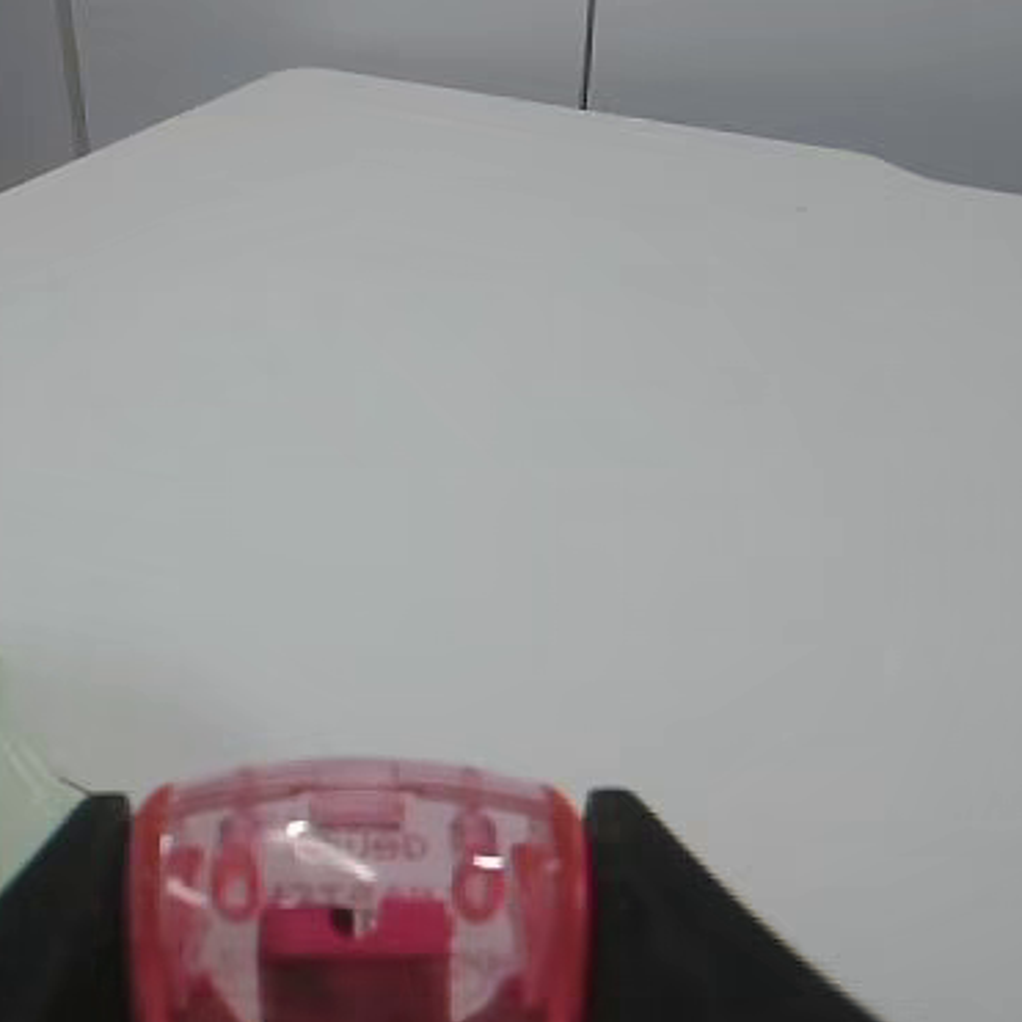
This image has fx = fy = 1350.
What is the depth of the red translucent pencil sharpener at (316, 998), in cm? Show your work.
Actual size: about 3.5 cm
Opposite edges: (130, 998), (582, 998)
Size in pixels = 582 - 130 = 452 px
Depth = focal length * actual size / size in pixels = 1350 * 3.5 / 452 = 10.5 cm
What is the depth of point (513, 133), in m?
0.839
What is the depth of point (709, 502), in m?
0.489
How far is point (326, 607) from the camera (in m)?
0.446
